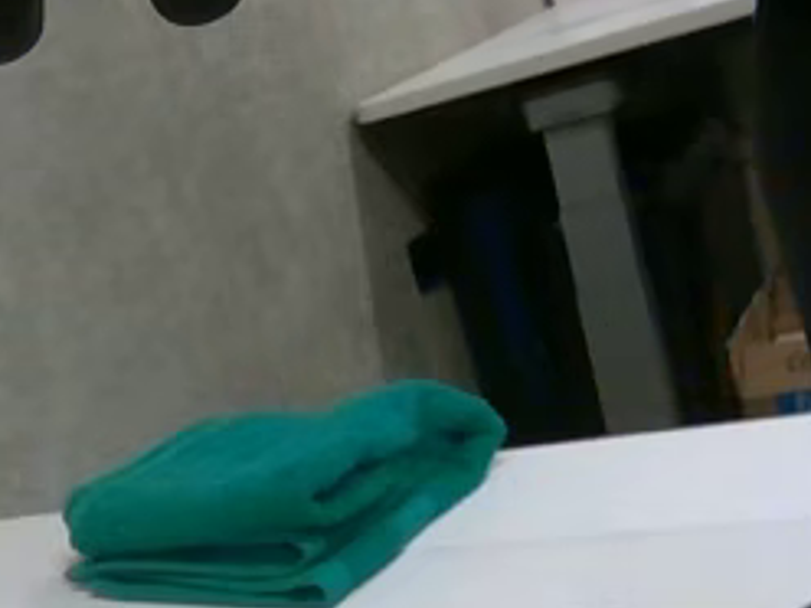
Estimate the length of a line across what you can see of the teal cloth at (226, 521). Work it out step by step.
Actual span: about 23.5 cm
Opposite edges: (77, 551), (485, 471)
Span in the image = sqrt((485 - 77)^2 + (551 - 471)^2) = 416 px
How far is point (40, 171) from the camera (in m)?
1.157
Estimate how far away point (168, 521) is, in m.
0.694
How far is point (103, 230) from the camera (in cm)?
122.8
